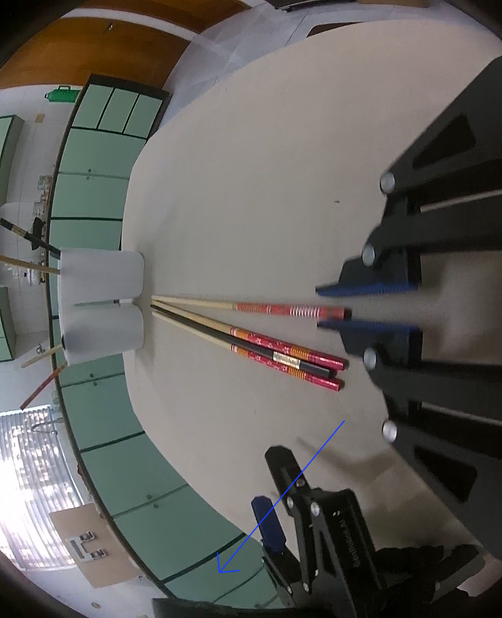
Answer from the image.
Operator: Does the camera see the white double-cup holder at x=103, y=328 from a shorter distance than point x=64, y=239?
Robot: Yes.
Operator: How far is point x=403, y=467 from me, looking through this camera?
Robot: 99 mm.
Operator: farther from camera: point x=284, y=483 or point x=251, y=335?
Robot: Point x=251, y=335.
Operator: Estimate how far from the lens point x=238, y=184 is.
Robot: 165 mm.
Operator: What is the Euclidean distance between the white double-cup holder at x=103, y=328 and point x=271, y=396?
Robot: 235 mm.
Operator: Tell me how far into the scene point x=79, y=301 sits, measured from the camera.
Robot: 226 mm.
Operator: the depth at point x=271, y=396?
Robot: 163 mm.
